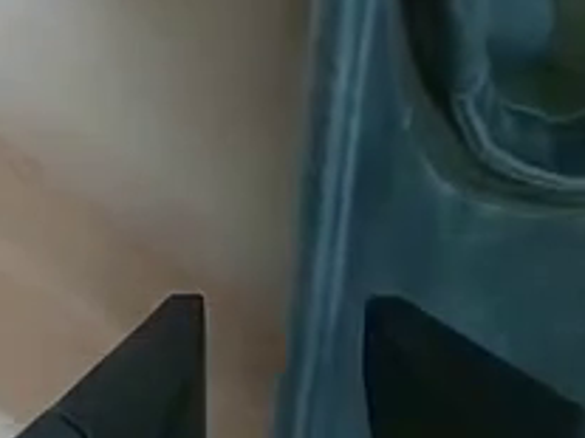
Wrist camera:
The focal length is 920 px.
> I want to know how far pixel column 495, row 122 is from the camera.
166 millimetres
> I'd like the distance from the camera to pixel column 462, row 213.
167 millimetres
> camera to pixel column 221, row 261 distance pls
156 millimetres
